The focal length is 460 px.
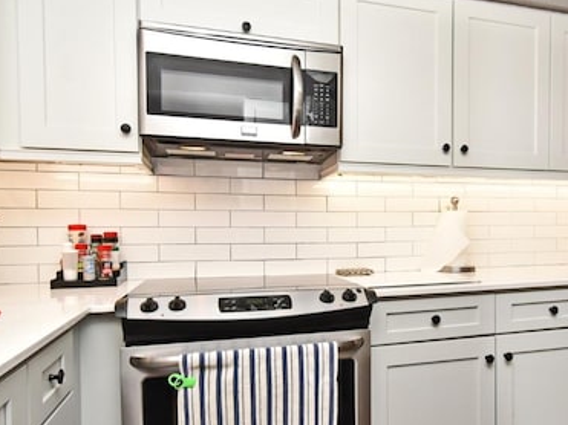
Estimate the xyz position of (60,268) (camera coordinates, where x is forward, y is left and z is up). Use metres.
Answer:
(2.06, 0.94, -0.25)

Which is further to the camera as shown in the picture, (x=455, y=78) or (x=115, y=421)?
(x=455, y=78)

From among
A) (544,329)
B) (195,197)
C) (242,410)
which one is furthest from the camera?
(195,197)

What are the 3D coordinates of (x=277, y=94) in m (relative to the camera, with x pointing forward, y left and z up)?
(1.87, 0.01, 0.47)

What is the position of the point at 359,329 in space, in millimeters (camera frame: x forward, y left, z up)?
(1616, -278, -429)

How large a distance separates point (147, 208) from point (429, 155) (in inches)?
51.1

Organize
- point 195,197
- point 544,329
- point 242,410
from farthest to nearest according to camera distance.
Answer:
point 195,197
point 544,329
point 242,410

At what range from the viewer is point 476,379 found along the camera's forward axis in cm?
175

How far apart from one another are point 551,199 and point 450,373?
4.61 feet

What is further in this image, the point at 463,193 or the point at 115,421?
the point at 463,193

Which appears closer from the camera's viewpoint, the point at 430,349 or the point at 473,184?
the point at 430,349

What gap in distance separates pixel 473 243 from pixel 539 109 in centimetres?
76

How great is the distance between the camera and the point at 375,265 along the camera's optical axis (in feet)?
7.54

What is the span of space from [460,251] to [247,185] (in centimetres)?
109

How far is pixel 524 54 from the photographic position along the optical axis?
7.04ft

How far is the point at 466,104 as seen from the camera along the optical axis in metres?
2.08

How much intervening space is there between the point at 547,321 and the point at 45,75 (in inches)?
87.0

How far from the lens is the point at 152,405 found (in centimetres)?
149

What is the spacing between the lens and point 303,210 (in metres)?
2.26

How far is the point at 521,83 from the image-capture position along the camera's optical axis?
214 cm

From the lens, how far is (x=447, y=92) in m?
2.06

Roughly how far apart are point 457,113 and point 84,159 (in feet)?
5.18

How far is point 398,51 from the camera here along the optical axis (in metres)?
2.02
